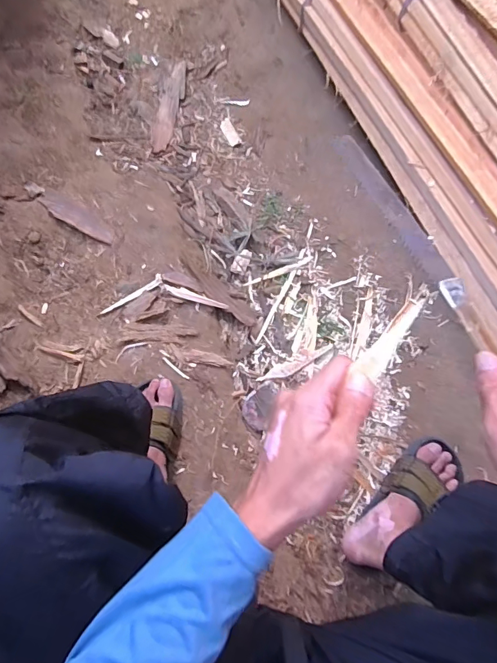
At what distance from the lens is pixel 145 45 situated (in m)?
1.117

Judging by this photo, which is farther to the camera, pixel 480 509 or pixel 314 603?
pixel 314 603

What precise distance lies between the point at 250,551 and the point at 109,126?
102.4 cm

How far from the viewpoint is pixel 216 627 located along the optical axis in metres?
0.310

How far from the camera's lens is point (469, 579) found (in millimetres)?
527

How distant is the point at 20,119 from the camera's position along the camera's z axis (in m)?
0.955

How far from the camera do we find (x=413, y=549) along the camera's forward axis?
64.3cm

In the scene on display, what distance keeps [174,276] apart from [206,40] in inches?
28.05

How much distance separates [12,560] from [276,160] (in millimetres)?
961

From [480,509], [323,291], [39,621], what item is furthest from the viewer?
[323,291]

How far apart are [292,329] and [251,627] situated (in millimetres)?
548

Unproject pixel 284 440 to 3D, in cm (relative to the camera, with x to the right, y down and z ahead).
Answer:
(2.4, 7.8, 32.3)

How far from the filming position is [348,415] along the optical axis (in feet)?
1.073

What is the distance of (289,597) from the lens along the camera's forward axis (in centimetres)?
75.2

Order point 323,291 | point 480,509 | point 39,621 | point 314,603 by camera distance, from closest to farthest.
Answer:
point 39,621 < point 480,509 < point 314,603 < point 323,291

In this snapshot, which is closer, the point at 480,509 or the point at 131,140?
the point at 480,509

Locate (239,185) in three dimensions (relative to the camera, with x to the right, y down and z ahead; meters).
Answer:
(-0.027, -0.346, 1.019)

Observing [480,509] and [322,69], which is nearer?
[480,509]

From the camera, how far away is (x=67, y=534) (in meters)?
0.298

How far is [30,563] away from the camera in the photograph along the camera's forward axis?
286mm

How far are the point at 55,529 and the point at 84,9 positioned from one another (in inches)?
52.29

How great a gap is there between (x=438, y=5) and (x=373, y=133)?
0.705 ft

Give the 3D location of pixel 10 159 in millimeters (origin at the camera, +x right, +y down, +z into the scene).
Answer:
(-532, -383, 915)
